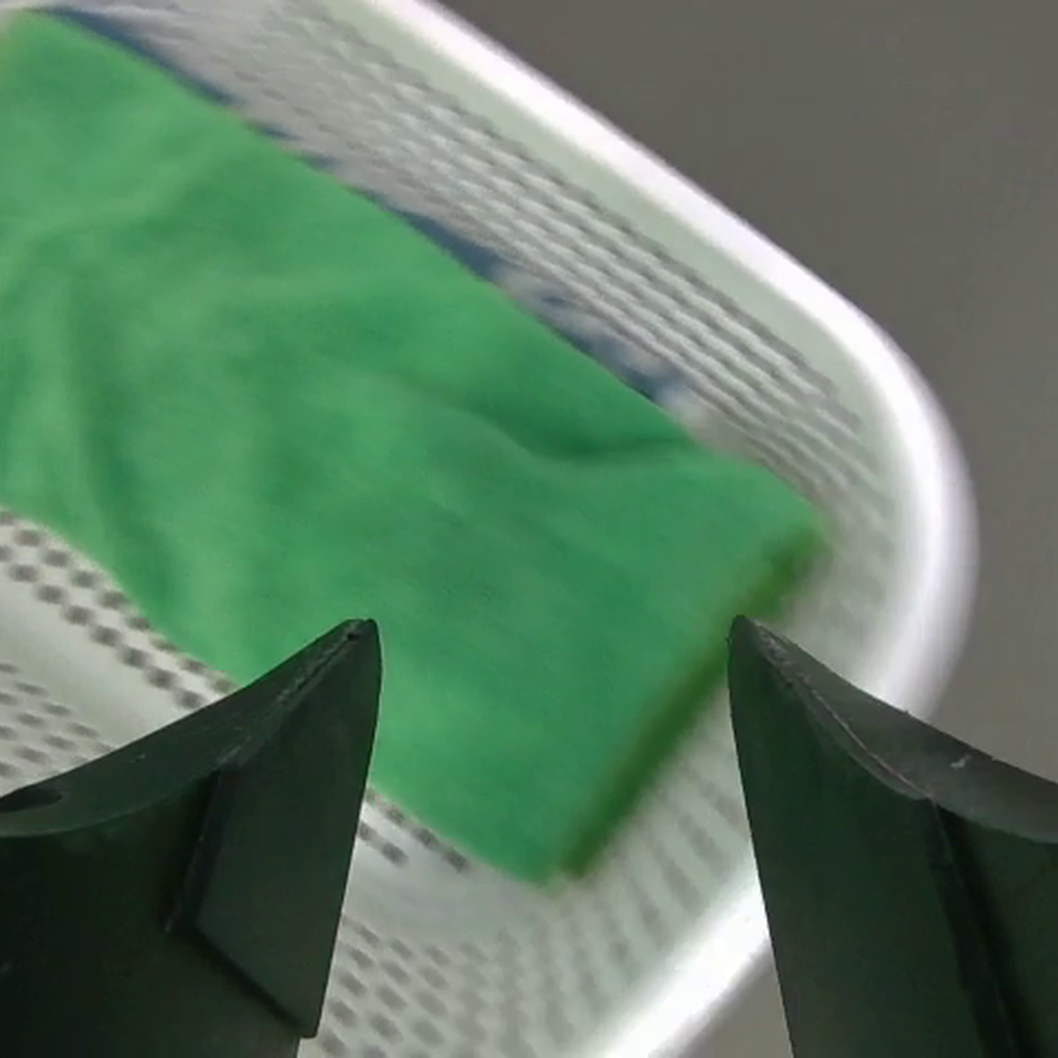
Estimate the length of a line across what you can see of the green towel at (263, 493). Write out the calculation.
Real size ≈ 14.1 cm
Edges: (167, 634), (433, 247)
Apparent size = √((433 − 167)² + (634 − 247)²) = 470 px
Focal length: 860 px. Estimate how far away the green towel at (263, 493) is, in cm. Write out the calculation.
Distance = focal length × real size ÷ apparent size = 860 × 14.1 ÷ 470 = 25.8 cm
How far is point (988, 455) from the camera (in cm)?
29.5
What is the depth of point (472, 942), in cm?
26.2
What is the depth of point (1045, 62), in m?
0.307
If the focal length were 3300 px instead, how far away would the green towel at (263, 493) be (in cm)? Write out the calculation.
Distance = focal length × real size ÷ apparent size = 3300 × 14.1 ÷ 470 = 99.0 cm
